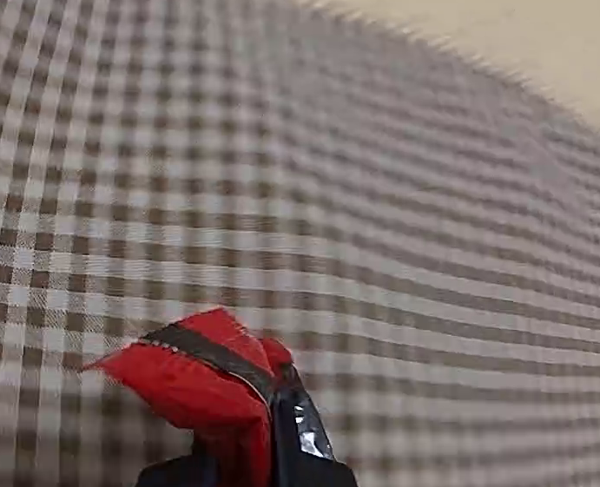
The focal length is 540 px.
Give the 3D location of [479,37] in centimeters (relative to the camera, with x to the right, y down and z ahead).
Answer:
(12.0, -13.6, 32.1)

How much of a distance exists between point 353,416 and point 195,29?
0.557ft

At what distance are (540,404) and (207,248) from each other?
15.7 centimetres

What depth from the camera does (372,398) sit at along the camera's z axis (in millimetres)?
178

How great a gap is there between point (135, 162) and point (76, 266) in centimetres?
4.4

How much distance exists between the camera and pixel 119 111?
0.183 meters

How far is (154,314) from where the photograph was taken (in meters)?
0.159

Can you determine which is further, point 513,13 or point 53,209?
point 513,13

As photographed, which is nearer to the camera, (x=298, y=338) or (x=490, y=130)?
(x=298, y=338)

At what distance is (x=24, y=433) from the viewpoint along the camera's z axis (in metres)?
0.127

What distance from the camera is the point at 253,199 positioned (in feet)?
0.628

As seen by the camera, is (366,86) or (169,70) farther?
(366,86)

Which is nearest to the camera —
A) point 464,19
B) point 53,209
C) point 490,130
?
point 53,209

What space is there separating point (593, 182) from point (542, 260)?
9.9 cm

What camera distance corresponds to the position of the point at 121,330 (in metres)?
0.152

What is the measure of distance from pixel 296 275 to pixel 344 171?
0.054 meters

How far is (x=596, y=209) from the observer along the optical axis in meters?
0.293

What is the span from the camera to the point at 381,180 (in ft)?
0.732

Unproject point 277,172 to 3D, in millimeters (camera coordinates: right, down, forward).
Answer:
(-8, -27, 202)

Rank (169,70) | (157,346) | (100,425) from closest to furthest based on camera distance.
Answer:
(157,346)
(100,425)
(169,70)

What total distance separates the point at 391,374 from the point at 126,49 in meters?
0.161

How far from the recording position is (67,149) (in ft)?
0.551

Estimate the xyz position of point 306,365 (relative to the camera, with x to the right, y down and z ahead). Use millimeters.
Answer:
(3, 40, 173)
